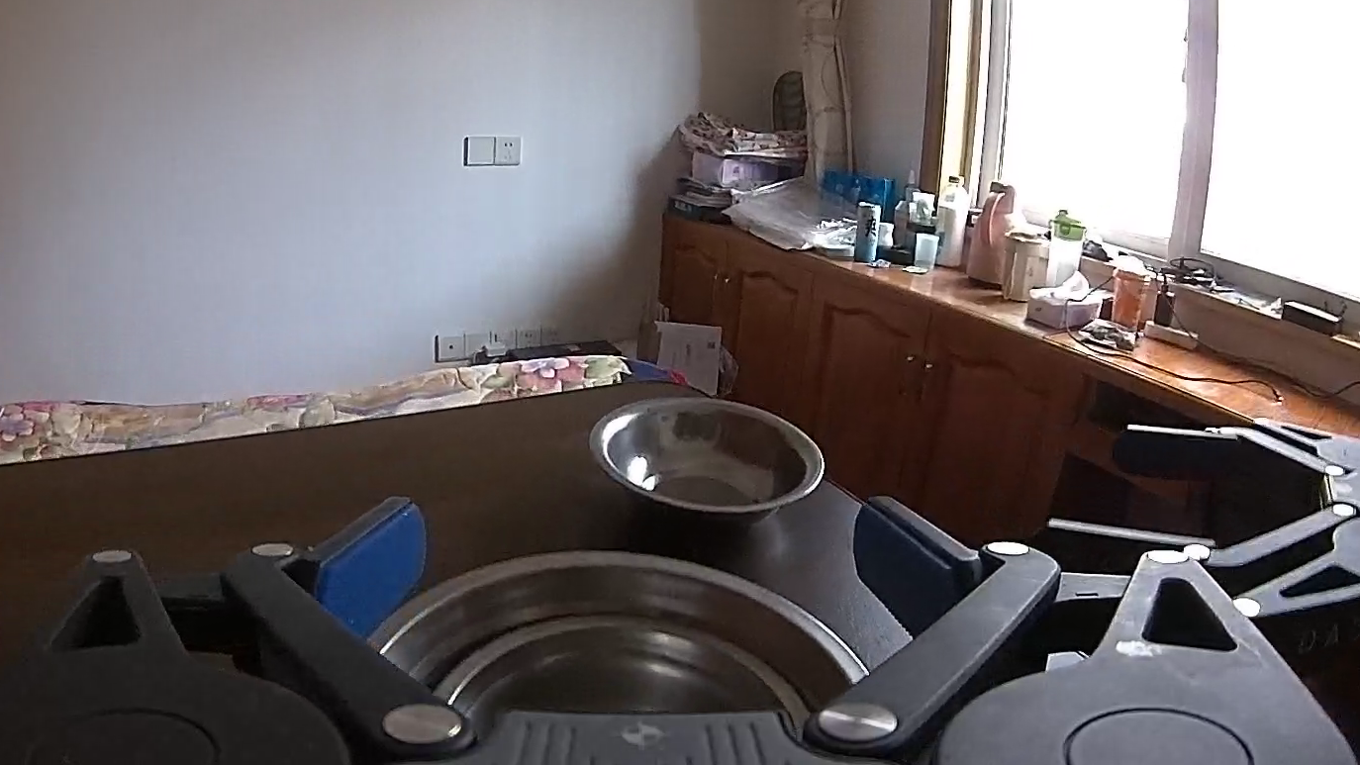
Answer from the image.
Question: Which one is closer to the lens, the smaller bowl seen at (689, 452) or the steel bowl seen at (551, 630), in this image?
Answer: steel bowl

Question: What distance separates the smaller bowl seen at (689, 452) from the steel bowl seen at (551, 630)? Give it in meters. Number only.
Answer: 0.196

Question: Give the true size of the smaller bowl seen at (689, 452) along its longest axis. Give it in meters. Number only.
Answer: 0.130

